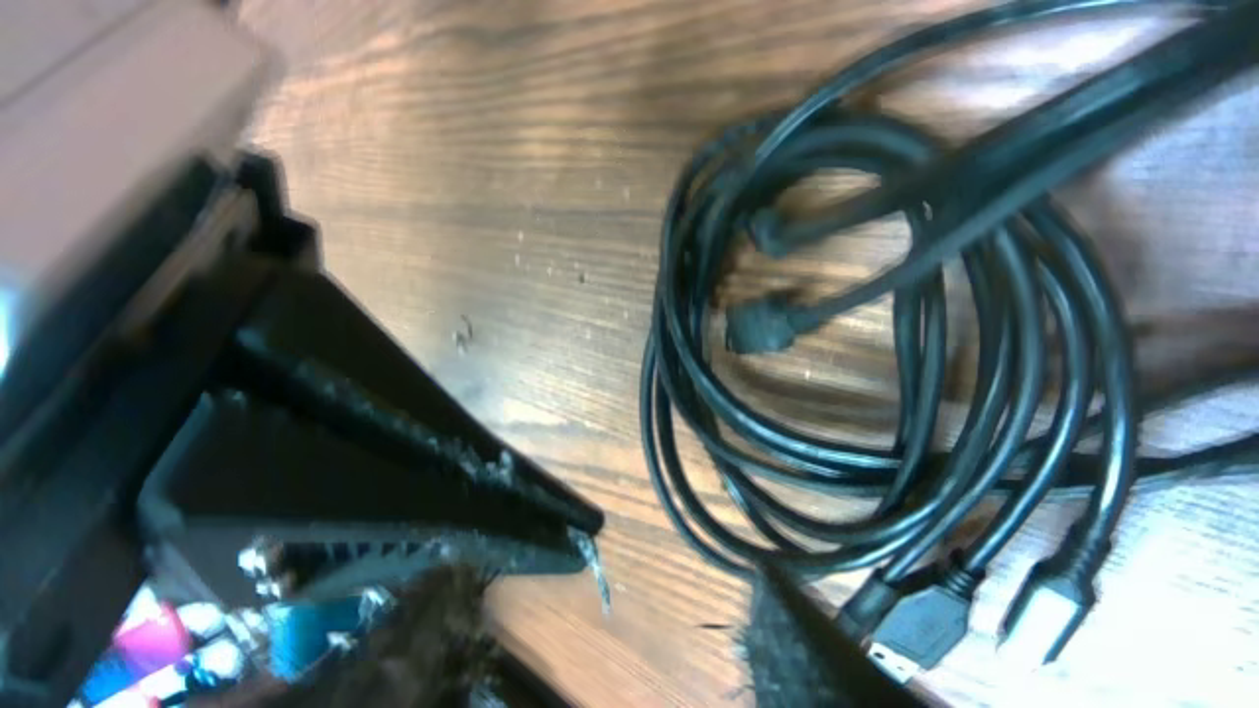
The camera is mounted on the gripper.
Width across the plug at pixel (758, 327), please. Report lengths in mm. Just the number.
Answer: 13
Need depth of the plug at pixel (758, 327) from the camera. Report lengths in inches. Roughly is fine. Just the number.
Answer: 6
